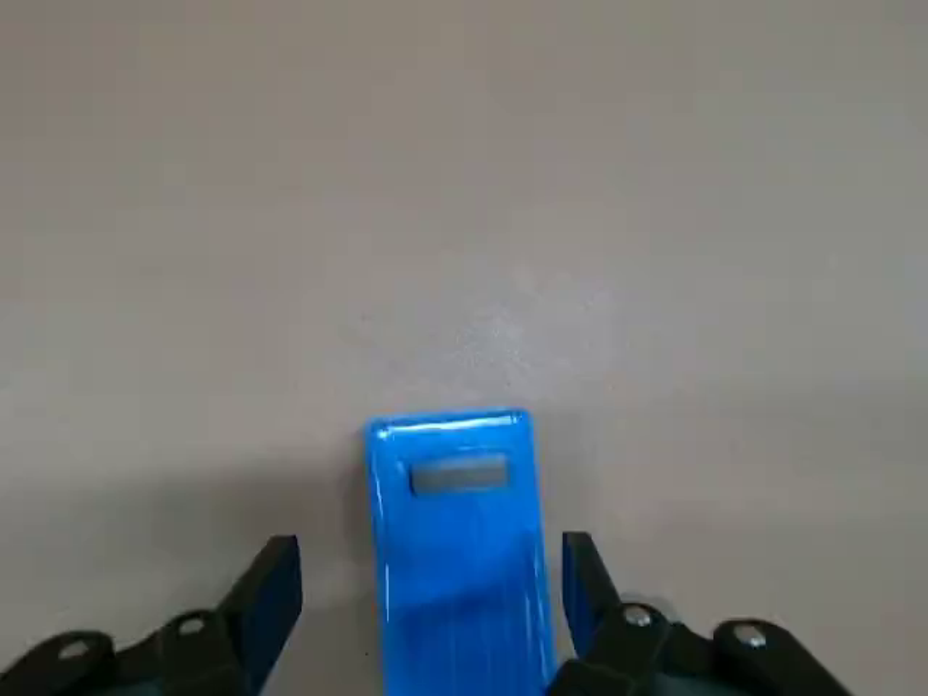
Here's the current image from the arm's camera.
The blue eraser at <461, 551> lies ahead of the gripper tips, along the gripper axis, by 0.006 metres.
